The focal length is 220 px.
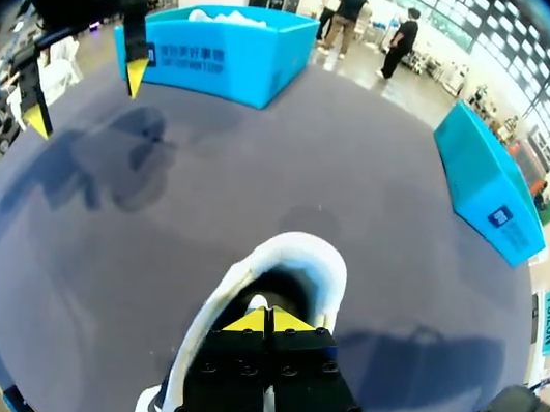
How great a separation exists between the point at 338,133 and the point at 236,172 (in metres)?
0.195

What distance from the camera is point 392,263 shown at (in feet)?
0.768

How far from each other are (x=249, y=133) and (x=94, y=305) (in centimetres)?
29.2

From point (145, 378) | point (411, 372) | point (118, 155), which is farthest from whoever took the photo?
point (118, 155)

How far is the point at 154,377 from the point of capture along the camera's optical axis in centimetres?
12.5

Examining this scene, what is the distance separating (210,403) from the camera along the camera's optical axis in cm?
4.1

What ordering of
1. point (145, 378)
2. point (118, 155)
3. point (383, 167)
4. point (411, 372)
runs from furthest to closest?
point (383, 167) > point (118, 155) > point (411, 372) > point (145, 378)

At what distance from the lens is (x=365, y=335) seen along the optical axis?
183 millimetres

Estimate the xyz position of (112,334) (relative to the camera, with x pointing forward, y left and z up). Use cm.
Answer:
(13.4, 15.4, -11.6)

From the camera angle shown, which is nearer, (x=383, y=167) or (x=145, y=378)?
(x=145, y=378)

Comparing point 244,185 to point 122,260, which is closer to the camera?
point 122,260

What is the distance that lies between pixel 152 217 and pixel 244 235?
0.102 metres

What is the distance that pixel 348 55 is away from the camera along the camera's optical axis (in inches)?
132.95

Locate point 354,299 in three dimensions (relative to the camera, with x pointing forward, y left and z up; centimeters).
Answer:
(20.2, -8.4, -9.6)

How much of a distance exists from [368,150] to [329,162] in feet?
0.311

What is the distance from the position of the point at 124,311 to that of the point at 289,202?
211 millimetres

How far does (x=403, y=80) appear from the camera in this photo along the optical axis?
139.18 inches

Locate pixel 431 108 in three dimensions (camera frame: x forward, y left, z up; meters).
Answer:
(3.131, -3.025, 1.997)

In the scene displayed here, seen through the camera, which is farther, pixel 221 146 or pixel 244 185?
pixel 221 146

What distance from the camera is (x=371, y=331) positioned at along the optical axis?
18.6cm

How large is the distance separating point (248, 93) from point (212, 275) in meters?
0.283

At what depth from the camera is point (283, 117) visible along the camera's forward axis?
338 mm

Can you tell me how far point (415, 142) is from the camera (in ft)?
1.361
